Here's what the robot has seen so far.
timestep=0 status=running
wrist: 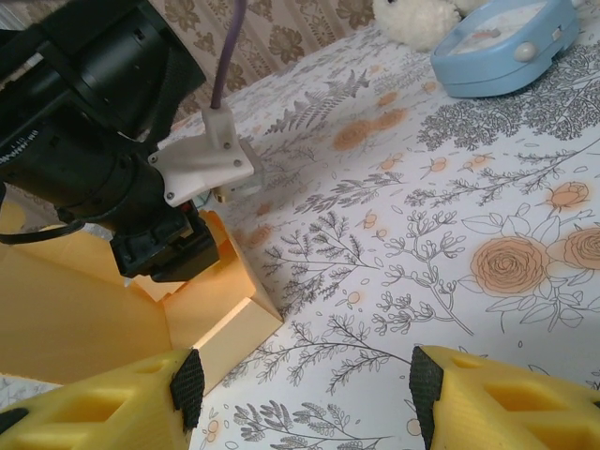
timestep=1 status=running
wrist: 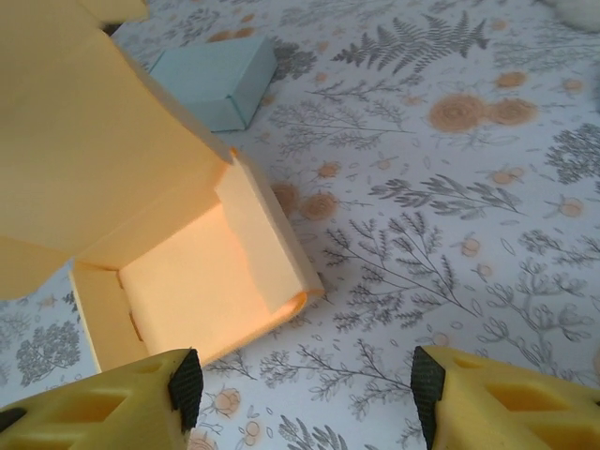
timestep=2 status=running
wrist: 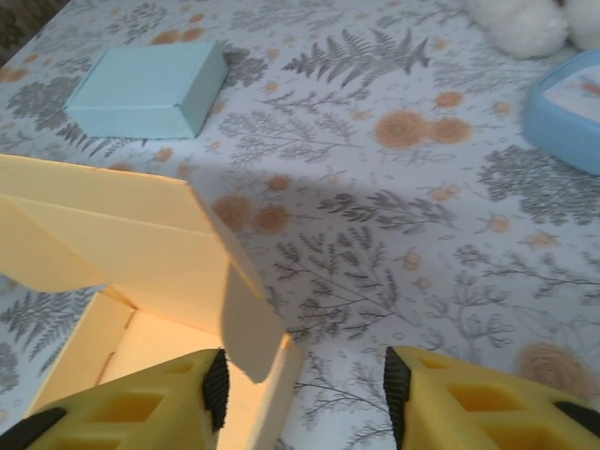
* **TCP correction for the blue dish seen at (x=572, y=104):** Right: 0.20 meters, up: 0.04 meters.
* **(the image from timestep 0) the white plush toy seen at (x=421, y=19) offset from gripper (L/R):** Right: 0.12 meters.
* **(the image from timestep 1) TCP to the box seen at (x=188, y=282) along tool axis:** 0.16 meters.
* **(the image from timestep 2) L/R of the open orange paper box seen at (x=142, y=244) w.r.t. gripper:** Left.
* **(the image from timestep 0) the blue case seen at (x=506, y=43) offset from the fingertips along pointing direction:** 0.21 meters.
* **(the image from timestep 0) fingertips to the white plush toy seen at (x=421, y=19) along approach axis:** 0.36 meters.
